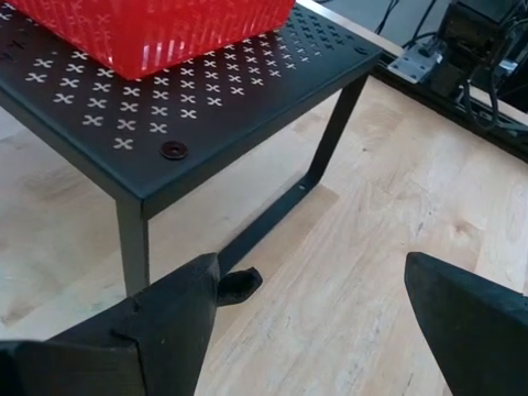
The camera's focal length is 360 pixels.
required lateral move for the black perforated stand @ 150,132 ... left
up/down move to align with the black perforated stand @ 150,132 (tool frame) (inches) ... up by 1.4
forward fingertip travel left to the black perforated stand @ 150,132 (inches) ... 1.3
